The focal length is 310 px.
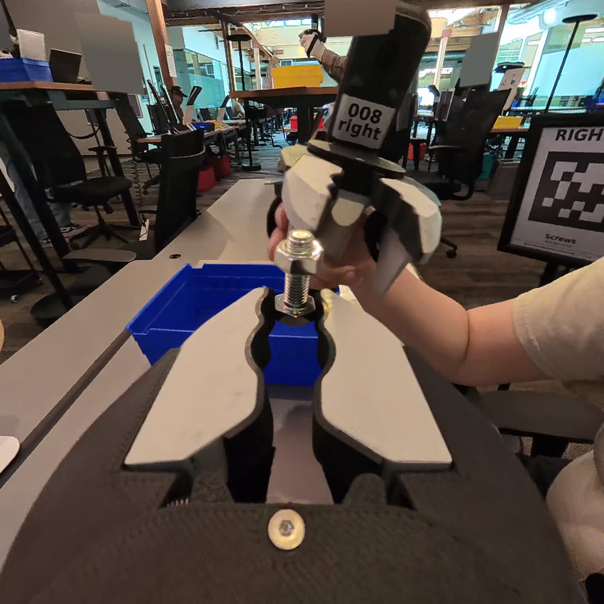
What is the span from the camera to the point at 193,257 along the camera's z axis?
0.946 meters

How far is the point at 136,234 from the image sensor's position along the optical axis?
9.738ft

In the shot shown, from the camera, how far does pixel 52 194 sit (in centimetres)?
243.9

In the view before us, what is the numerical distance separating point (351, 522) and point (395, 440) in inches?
0.86

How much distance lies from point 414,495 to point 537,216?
909 millimetres

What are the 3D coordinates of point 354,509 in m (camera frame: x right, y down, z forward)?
(0.009, 0.035, 0.051)

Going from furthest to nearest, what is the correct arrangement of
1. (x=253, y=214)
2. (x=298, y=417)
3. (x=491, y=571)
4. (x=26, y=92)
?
(x=26, y=92) → (x=253, y=214) → (x=298, y=417) → (x=491, y=571)

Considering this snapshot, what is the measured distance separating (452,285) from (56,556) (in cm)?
234.1

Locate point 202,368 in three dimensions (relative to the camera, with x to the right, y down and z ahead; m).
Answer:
(-0.028, 0.019, 0.085)

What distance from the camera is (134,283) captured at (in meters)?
0.746

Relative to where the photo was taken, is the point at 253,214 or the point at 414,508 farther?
the point at 253,214

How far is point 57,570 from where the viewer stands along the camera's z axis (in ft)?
0.153

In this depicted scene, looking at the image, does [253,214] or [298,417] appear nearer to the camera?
[298,417]

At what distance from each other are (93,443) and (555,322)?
403 millimetres

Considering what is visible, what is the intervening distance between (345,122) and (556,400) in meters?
0.597

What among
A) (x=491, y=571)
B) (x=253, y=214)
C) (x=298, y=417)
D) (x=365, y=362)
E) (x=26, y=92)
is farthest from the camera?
(x=26, y=92)

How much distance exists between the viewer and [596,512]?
13.16 inches

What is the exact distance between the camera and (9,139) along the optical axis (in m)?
1.907

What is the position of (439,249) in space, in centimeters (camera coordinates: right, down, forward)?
(113.7, -42.6, 260.4)

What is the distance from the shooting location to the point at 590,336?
305mm

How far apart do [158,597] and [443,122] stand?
177.24 inches

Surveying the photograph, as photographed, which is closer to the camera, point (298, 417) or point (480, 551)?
point (480, 551)

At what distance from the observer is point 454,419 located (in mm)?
72
